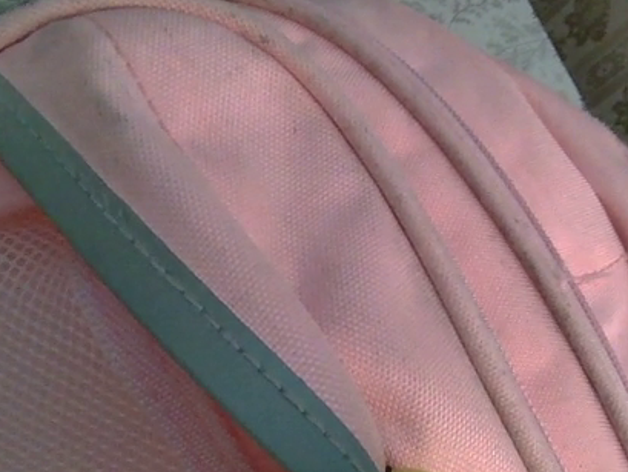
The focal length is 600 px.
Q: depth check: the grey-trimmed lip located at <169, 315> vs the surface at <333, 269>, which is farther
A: the surface at <333, 269>
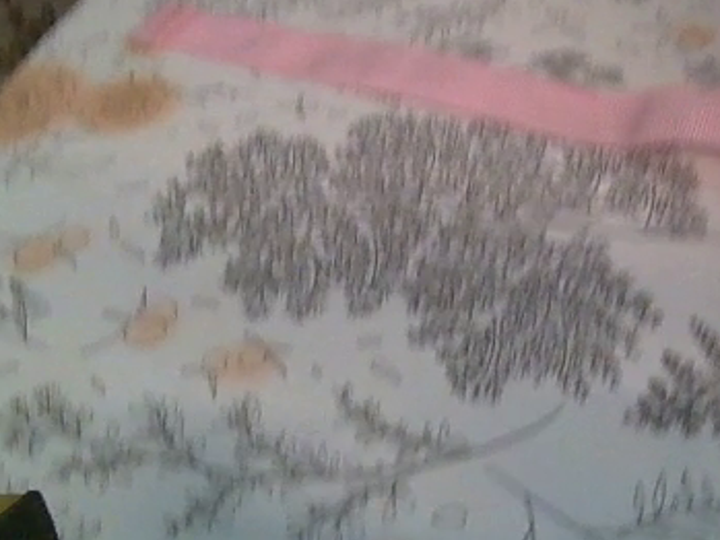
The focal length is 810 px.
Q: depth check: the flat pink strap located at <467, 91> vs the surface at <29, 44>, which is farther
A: the surface at <29, 44>
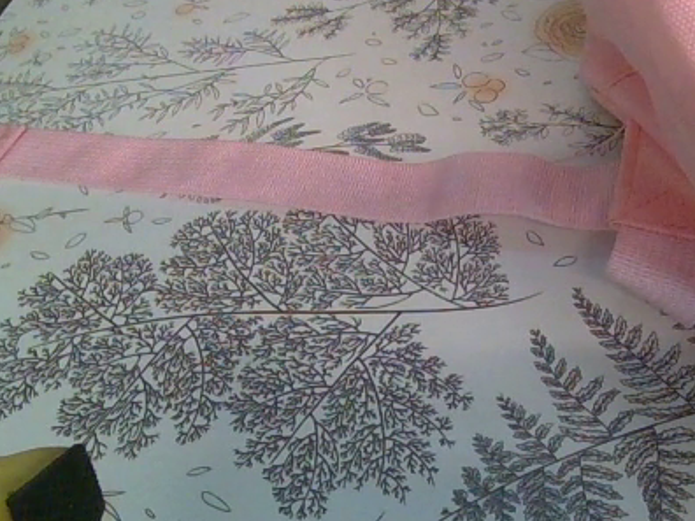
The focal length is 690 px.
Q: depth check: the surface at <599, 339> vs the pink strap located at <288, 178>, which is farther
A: the pink strap located at <288, 178>
